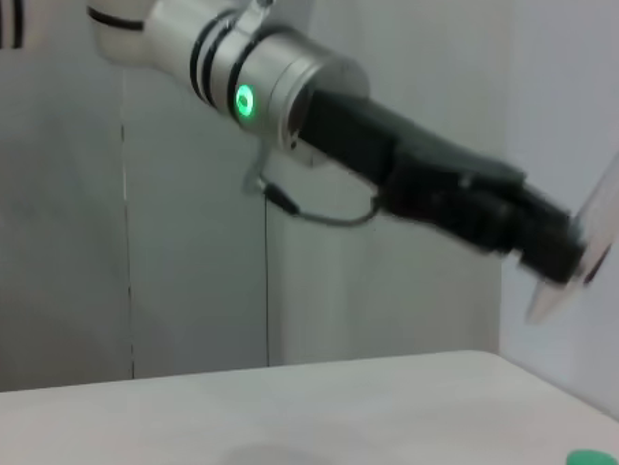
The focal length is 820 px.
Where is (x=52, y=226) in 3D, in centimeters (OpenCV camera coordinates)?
(-62.3, -1.5, 198.6)

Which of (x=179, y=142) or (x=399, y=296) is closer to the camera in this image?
(x=399, y=296)

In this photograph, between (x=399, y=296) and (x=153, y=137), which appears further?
(x=153, y=137)

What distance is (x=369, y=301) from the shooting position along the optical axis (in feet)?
4.862

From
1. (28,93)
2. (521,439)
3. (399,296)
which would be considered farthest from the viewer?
(28,93)

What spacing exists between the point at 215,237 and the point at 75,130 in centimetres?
43.3

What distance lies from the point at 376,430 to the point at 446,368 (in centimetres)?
18.8

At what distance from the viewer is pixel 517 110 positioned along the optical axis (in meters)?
0.866

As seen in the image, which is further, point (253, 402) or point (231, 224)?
point (231, 224)

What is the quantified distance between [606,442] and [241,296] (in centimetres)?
150.6

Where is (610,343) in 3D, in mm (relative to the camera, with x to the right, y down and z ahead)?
(267, 99, 758)

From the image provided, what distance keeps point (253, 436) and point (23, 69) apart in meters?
1.466

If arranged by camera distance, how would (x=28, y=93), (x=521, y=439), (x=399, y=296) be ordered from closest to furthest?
(x=521, y=439), (x=399, y=296), (x=28, y=93)

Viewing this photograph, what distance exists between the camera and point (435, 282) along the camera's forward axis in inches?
49.01

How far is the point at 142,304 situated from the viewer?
6.879ft

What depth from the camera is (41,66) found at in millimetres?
1906

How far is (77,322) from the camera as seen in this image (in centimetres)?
205.4

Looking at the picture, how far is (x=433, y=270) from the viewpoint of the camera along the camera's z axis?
124.7 cm

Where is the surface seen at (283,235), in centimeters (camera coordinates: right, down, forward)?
(-6.2, 0.8, 197.0)

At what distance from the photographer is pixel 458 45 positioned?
106.1 centimetres

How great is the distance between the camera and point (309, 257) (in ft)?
5.902

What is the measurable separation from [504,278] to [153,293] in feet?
4.397

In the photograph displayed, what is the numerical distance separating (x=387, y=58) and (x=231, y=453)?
2.540ft
